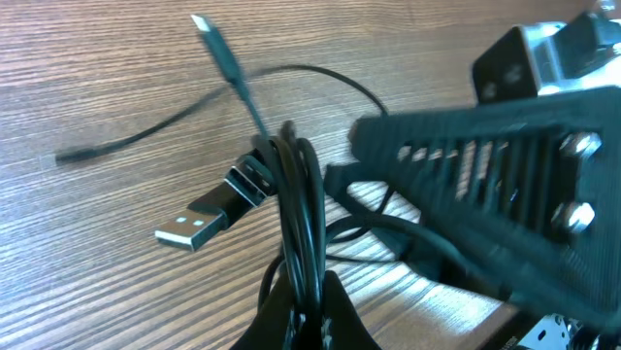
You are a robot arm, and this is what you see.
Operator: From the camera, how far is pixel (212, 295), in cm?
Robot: Roughly 22.5cm.
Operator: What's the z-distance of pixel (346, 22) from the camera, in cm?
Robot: It's about 31.1cm away.
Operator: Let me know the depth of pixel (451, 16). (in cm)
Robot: Pixel (451, 16) sits about 38.4cm away.
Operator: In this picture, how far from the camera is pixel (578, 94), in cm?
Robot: About 9.5cm.
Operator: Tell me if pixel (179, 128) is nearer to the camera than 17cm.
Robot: No
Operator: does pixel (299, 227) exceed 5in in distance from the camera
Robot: No
